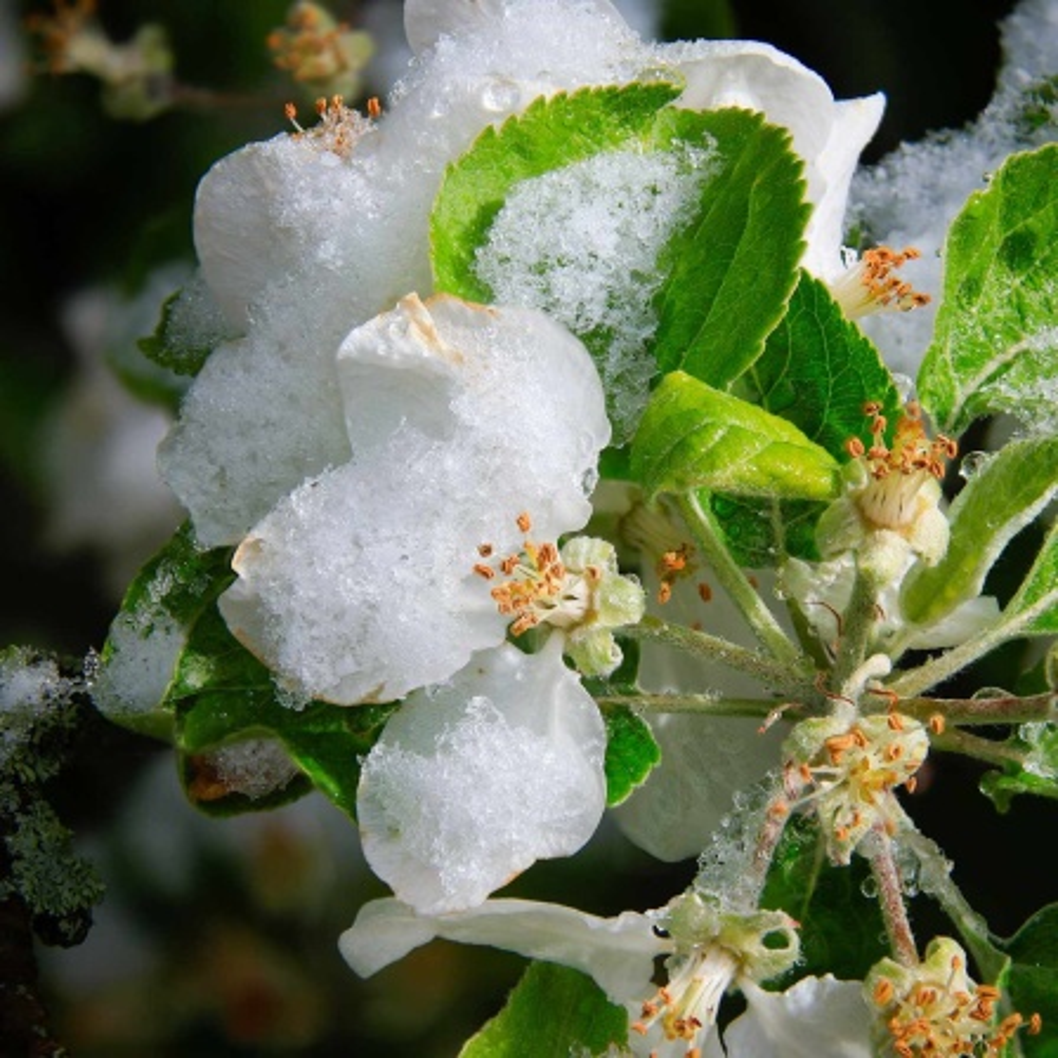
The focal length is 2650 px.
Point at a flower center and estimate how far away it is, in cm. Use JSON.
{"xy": [856, 773], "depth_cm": 16.5}
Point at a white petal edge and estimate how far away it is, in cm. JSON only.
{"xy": [513, 934], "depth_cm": 17.1}
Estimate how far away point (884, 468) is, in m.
0.163
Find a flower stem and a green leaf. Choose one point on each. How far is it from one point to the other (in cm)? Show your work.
Flower stem: pixel (726, 655), depth ~ 17.2 cm
Green leaf: pixel (730, 246), depth ~ 16.6 cm
Gap across the image ~ 2.6 cm
Depth gap = 17.2 - 16.6 = 0.6 cm
Straight-line distance = sqrt(gap across the image**2 + depth gap**2) = sqrt(2.6**2 + 0.6**2) = 2.7 cm
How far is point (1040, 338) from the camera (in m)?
0.182
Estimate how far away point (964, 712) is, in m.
0.174
